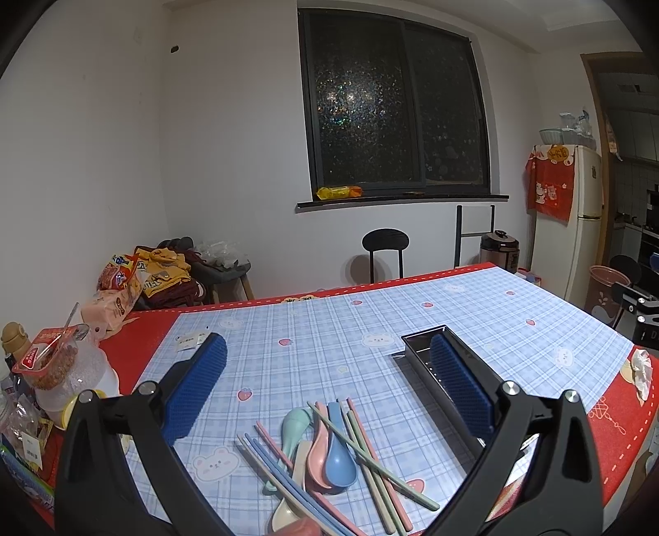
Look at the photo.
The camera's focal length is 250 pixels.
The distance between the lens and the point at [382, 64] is 4.2ft.
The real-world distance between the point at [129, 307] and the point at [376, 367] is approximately 2.5ft.
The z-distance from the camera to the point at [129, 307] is 2.1ft.
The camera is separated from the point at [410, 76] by 4.3ft.
